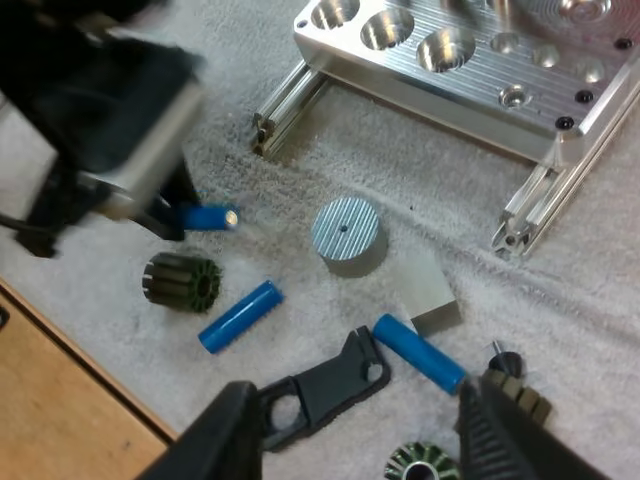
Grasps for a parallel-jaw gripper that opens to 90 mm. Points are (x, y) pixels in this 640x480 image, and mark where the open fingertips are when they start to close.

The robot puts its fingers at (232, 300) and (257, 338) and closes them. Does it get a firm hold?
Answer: Yes

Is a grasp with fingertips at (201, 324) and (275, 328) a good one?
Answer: No

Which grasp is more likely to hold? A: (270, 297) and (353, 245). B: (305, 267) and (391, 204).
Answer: B

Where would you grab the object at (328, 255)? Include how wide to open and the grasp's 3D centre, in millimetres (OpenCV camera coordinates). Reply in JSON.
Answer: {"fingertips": [[310, 266], [394, 215]], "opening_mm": 70, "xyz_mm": [18, -6, 438]}

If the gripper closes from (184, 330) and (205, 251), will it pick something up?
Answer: Yes

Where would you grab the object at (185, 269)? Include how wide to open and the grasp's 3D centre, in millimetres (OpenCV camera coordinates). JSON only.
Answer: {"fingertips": [[176, 327], [191, 253]], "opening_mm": 61, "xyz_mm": [-109, 30, 463]}

